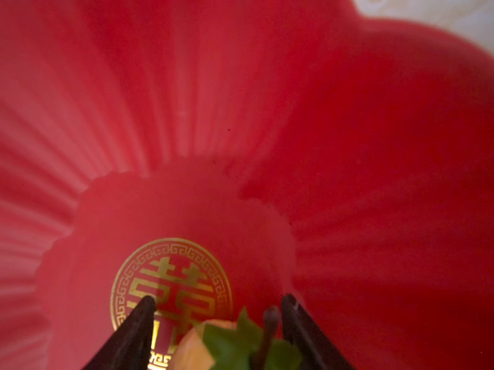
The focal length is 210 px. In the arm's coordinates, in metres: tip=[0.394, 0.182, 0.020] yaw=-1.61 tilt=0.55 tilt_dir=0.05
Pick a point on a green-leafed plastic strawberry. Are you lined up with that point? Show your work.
Green-leafed plastic strawberry: pixel (192, 351)
Where the gripper would land: (214, 307)
Offset right in the image: about -0.006 m
Offset up in the image: about -0.002 m
Image right, in the arm's axes = (cos(yaw), sin(yaw)) = (cos(-1.61), sin(-1.61)) = (-0.039, -0.999)
Image up, in the arm's axes = (-sin(yaw), cos(yaw)) = (0.999, -0.039)
Move = offset right * image right + offset up * image up = -0.006 * (-0.039, -0.999) + (-0.002) * (0.999, -0.039) = (-0.002, 0.006) m
New position = tip + move = (0.394, 0.182) + (-0.002, 0.006) = (0.392, 0.188) m
Distance to move = sqrt((-0.002)^2 + 0.006^2) = 0.006 m
Lined up (within 0.02 m)? 0.006 < 0.02, so yes
